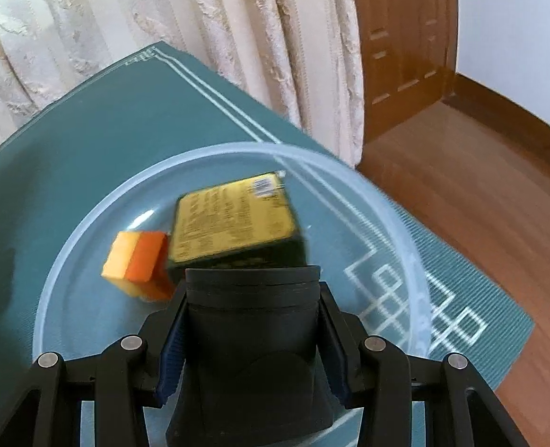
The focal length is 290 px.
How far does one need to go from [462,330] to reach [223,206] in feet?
0.481

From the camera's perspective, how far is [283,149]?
182 mm

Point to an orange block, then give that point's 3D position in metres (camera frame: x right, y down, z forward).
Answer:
[140,260], at (-0.075, 0.021, 0.150)

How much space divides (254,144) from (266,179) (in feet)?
0.130

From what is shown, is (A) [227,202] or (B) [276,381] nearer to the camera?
(B) [276,381]

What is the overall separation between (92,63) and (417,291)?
2.338ft

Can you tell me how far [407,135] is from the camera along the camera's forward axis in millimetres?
1245

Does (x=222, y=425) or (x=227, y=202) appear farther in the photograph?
(x=227, y=202)

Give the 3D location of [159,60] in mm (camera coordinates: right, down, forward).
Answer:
(-208, -300, 445)

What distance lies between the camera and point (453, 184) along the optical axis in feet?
3.406

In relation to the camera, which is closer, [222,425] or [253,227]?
[222,425]

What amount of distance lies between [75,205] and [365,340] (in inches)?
11.27

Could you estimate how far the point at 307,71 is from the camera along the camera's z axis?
648mm

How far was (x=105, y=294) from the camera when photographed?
0.176 metres

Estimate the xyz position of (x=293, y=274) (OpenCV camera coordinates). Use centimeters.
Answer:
(0.6, 1.7, 9.6)

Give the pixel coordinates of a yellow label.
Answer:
(234,217)

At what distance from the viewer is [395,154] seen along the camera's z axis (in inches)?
46.74

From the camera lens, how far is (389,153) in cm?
119.4

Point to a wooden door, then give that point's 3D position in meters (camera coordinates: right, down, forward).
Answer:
(402, 9), at (0.549, -0.861, 0.871)

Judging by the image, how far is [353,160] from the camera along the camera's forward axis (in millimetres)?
1029

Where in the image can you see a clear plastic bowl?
(62, 265)
